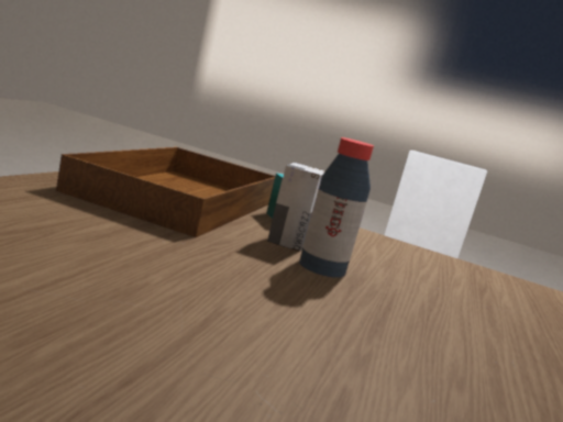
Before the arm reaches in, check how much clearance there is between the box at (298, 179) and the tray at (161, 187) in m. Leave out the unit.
0.05

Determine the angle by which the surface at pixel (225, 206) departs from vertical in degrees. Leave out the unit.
0

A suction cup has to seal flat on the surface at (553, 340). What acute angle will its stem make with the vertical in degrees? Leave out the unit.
0

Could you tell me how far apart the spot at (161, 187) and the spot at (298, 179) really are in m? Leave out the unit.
0.13

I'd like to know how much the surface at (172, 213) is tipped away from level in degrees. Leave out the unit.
90

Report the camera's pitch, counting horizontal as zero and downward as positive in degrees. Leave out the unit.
13

